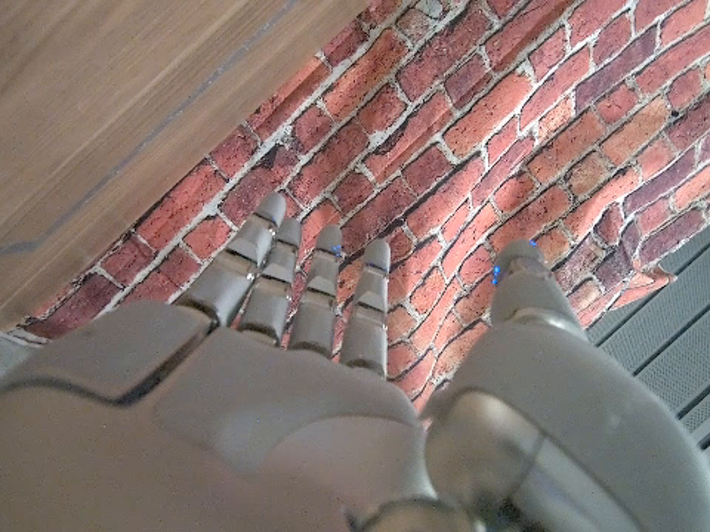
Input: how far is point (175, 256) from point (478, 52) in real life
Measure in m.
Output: ~0.685 metres
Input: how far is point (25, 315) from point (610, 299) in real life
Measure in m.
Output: ~1.183 metres
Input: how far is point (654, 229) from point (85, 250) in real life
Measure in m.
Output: ~1.195 metres
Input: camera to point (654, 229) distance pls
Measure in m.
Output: Its depth is about 0.835 metres.
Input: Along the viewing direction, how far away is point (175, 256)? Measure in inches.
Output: I'd estimate 25.3 inches.
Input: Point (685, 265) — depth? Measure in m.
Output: Estimated at 1.503 metres.
